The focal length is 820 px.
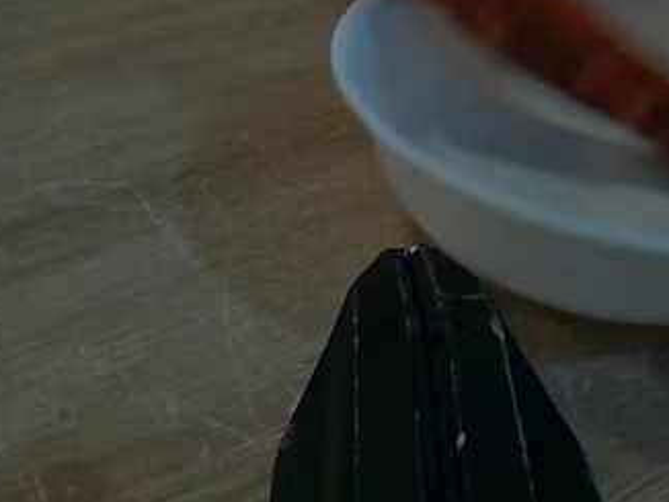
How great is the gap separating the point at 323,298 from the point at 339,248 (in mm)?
20

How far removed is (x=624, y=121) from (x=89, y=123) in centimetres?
16.9

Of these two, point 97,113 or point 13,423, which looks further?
point 97,113

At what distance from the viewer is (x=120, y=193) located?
240mm

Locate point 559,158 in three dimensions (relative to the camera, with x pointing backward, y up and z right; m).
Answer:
(-0.254, 0.029, 0.070)

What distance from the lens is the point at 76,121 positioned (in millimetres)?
269

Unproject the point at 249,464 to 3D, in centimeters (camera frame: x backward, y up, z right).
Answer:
(-17.5, -4.4, -1.8)

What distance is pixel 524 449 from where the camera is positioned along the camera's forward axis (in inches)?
2.84

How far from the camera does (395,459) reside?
7.1 cm

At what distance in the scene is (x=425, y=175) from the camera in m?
0.18

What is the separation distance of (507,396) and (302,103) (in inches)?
8.53

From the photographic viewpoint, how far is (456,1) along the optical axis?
0.23m

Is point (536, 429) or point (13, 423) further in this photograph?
point (13, 423)

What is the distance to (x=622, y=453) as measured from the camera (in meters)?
0.18

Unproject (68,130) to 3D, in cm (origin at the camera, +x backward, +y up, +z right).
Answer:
(-26.5, 3.9, -8.7)

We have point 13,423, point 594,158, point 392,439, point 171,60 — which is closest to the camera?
point 392,439

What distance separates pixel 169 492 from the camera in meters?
0.17

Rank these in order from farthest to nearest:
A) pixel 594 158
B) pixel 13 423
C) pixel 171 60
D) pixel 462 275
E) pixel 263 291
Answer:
pixel 171 60 → pixel 594 158 → pixel 263 291 → pixel 13 423 → pixel 462 275

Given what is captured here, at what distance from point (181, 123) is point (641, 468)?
0.570ft

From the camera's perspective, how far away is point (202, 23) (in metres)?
0.33

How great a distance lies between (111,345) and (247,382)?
34 mm

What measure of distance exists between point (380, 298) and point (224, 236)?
0.460ft

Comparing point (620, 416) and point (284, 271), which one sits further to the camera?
point (284, 271)
